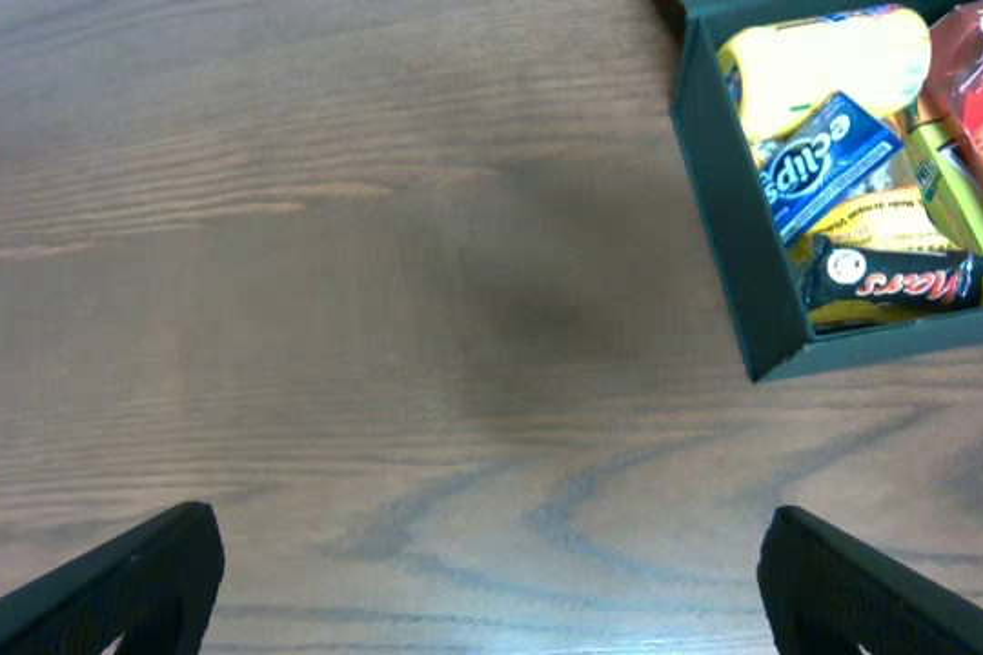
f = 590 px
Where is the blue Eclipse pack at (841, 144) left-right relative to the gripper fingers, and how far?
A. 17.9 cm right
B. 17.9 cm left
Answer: A.
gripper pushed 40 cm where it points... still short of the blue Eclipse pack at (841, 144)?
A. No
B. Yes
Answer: A.
